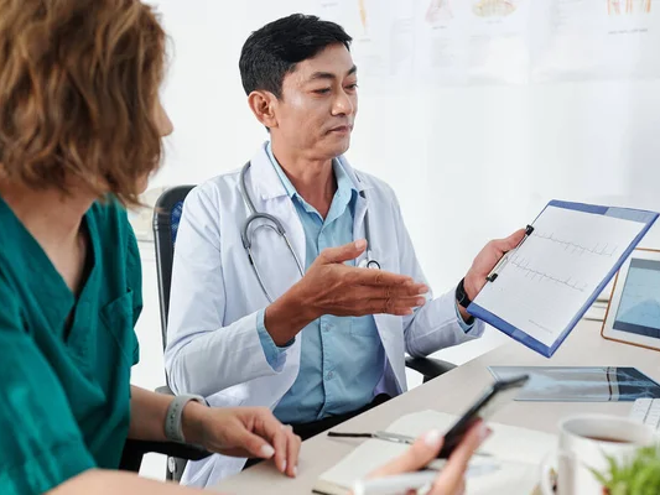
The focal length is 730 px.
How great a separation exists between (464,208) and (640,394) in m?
0.90

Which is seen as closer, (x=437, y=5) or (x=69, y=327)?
(x=69, y=327)

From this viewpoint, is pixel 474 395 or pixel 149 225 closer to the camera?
pixel 474 395

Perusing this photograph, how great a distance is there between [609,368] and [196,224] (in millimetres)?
893

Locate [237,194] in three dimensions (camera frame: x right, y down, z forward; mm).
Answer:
(-208, -118, 1638)

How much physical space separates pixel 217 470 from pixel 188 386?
17 cm

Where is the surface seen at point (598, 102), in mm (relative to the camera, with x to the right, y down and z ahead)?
(673, -364, 1820)

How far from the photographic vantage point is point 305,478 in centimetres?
93

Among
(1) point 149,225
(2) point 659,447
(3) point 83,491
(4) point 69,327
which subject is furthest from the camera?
(1) point 149,225

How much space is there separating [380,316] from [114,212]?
2.29ft

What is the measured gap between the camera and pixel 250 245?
158 cm

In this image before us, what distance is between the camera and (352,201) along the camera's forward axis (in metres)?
1.73

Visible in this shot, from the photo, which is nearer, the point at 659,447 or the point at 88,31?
the point at 659,447

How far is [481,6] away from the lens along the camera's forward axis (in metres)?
1.94

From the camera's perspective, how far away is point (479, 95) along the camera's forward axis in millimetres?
1979

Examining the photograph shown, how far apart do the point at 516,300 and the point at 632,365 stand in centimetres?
29

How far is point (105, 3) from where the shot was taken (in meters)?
0.82

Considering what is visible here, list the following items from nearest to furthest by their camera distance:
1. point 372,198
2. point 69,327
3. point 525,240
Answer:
point 69,327 → point 525,240 → point 372,198

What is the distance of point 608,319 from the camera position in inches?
63.6

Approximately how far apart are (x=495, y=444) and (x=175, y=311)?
76cm

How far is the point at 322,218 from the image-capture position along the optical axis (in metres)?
1.68

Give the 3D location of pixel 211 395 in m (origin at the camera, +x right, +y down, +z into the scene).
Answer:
(-0.25, 0.31, 1.52)

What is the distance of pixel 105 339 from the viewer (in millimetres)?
1030
